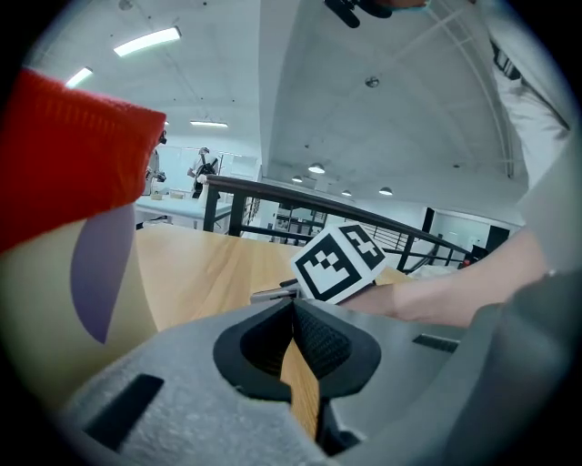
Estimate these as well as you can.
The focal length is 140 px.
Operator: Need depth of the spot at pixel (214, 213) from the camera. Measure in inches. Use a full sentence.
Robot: The spot at pixel (214, 213) lies at roughly 27.3 in from the camera.
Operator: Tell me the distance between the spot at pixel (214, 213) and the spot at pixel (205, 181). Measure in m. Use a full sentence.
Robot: The real-world distance between the spot at pixel (214, 213) and the spot at pixel (205, 181) is approximately 0.582 m.
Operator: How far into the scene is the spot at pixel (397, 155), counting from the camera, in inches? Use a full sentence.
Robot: The spot at pixel (397, 155) is at a depth of 136.1 in.
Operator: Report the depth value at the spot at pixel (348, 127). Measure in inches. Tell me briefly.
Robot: The spot at pixel (348, 127) sits 123.6 in from the camera.
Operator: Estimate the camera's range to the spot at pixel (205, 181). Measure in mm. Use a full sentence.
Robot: Measured from the camera, the spot at pixel (205, 181) is 1043 mm away.
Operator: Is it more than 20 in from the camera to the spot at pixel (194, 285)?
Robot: no
